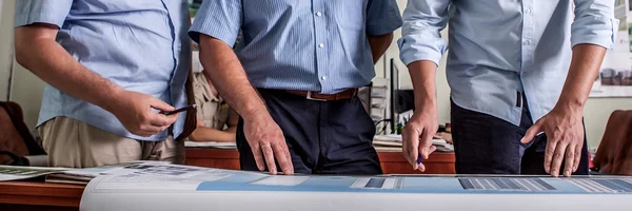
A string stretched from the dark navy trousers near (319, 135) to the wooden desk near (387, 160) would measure 0.84 m.
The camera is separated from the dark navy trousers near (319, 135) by 2.39 m.
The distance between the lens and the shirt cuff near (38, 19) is 2.24 m.
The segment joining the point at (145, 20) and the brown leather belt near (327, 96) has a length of 0.57 m.
